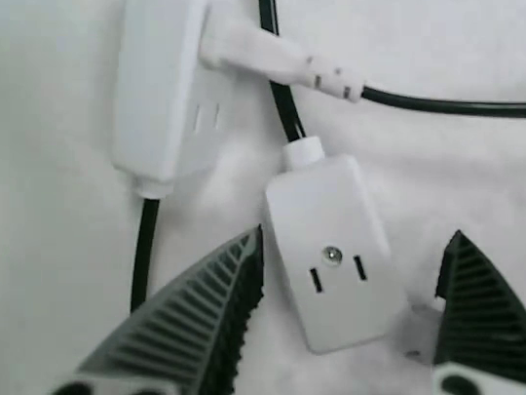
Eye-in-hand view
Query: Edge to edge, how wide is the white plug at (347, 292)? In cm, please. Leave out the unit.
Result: 2.8
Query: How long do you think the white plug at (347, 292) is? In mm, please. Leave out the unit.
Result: 57
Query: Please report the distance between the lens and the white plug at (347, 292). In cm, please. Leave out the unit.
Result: 11.7
